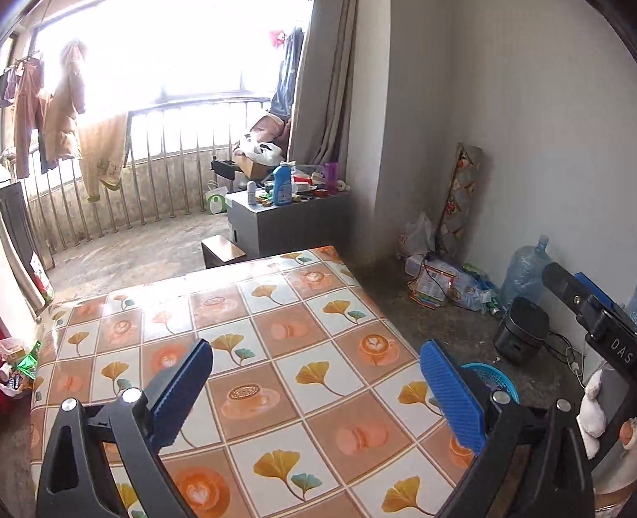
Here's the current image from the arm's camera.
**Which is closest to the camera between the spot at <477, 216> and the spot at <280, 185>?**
the spot at <280, 185>

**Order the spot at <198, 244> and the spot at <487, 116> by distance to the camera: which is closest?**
the spot at <487, 116>

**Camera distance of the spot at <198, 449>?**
0.20 metres

